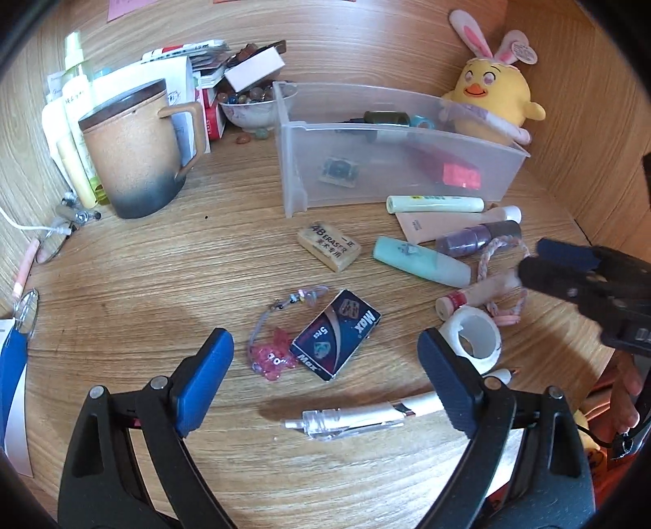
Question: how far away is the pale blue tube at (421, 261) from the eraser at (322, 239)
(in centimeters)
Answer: 6.9 cm

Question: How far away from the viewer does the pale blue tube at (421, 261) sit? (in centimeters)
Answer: 15.9 cm

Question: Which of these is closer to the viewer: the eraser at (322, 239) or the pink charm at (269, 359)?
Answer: the pink charm

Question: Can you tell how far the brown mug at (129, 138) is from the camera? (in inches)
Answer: 5.2 in

